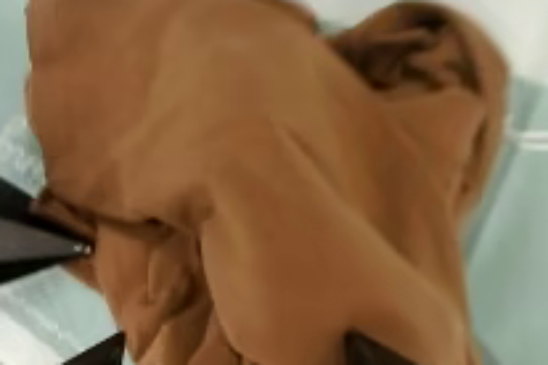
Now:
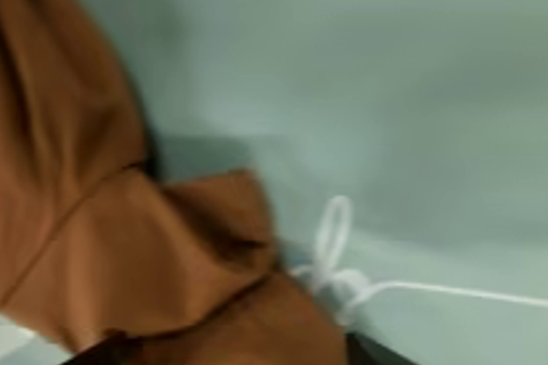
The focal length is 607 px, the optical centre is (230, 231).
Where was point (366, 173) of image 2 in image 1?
out of view
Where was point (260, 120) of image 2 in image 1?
out of view
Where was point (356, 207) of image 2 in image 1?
out of view
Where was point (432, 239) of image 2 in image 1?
out of view
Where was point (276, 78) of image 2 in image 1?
out of view
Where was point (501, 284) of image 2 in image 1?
out of view
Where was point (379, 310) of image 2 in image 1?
out of view
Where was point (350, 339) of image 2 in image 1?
on the gripper
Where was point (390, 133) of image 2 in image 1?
out of view
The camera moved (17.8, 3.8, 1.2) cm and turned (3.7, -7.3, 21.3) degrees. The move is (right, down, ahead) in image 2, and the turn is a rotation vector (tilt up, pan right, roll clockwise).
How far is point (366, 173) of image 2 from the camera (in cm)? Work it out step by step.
Match in image 1: out of view, so can't triangulate
Estimated depth ≈ 17.4 cm
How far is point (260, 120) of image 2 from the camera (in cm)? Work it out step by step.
Match in image 1: out of view, so can't triangulate
Estimated depth ≈ 18.6 cm
